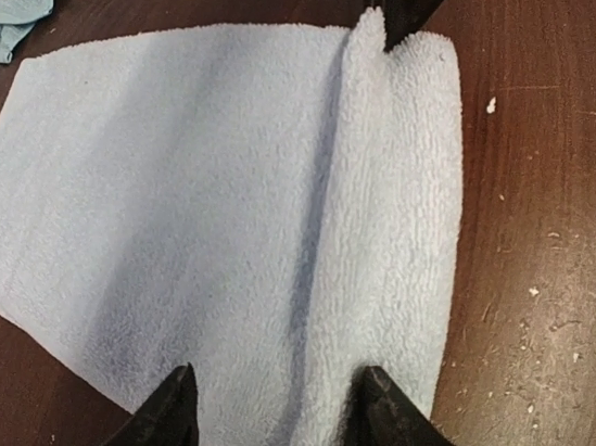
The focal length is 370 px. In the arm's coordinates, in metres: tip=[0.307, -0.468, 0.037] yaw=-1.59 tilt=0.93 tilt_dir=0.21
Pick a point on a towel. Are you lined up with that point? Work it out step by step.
Towel: pixel (228, 199)
Going straight down, the gripper lands at: (288, 384)
Error right in the picture ≈ -0.023 m
Error up in the picture ≈ 0.067 m
Picture right, in the arm's axes = (cos(yaw), sin(yaw)) = (cos(-1.59), sin(-1.59)) = (-0.019, -1.000)
Picture up, in the arm's axes = (-sin(yaw), cos(yaw)) = (1.000, -0.019)
Move = error right * picture right + error up * picture up = -0.023 * (-0.019, -1.000) + 0.067 * (1.000, -0.019) = (0.067, 0.022) m
Goal = tip + move = (0.307, -0.468) + (0.067, 0.022) = (0.374, -0.446) m
Length of the move = sqrt(0.067^2 + 0.022^2) = 0.071 m
Lined up (within 0.02 m)? 0.071 >= 0.02, so no
